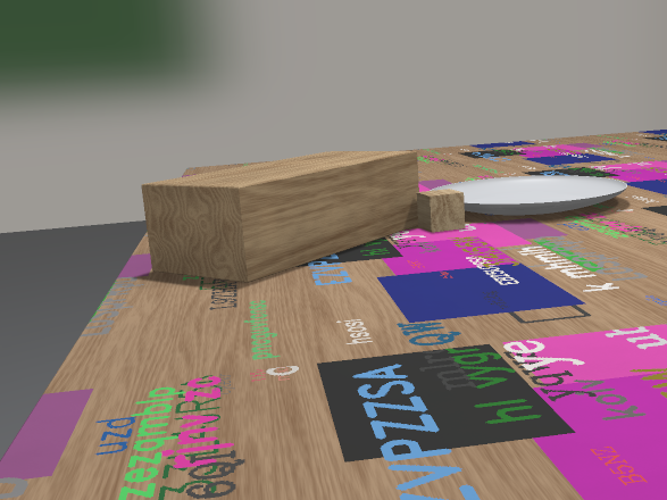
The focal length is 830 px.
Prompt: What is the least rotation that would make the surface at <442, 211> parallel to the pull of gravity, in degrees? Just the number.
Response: 0

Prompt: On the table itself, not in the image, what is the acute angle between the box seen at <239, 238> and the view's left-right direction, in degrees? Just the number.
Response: 52

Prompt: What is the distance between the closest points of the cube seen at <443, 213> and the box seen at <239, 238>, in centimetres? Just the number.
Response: 0.4

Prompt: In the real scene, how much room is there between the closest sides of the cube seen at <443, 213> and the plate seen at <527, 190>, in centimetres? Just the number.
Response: 1.1

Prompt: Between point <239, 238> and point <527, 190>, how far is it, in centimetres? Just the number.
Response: 43.2

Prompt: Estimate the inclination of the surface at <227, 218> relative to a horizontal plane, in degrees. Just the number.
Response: 90

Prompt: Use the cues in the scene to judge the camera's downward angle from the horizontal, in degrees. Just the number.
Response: 11

